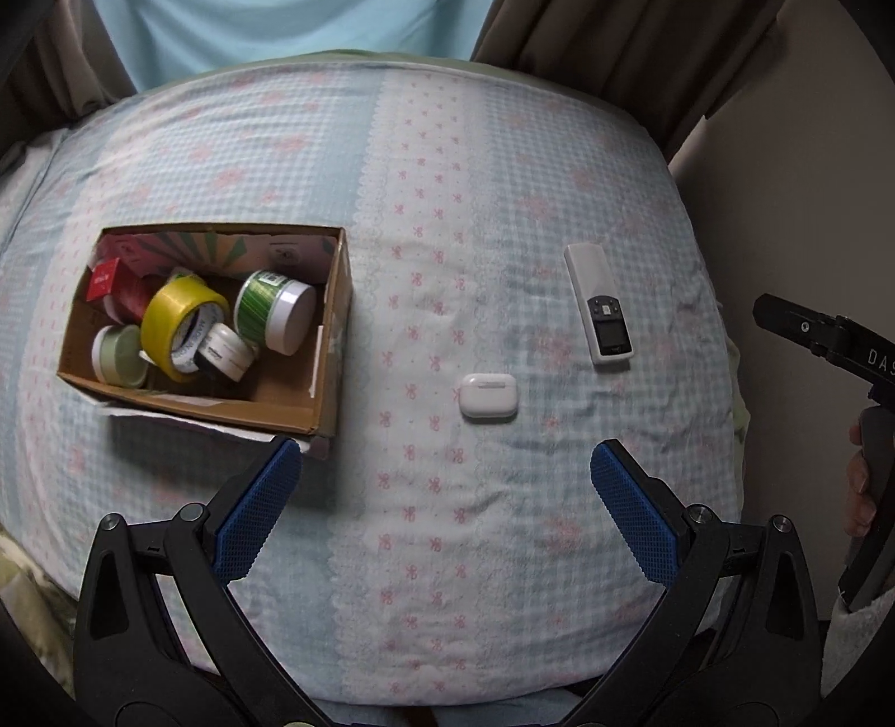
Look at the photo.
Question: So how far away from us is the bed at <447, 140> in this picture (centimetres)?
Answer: 44.8 centimetres.

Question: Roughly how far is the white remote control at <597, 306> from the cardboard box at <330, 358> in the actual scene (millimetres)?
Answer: 304 millimetres.

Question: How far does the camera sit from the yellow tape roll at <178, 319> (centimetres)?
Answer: 22.5 centimetres.

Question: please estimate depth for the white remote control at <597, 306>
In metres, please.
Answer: 0.384 metres.

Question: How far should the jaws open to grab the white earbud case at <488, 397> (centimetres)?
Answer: 6.0 centimetres.

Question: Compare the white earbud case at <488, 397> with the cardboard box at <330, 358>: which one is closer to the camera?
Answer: The cardboard box.

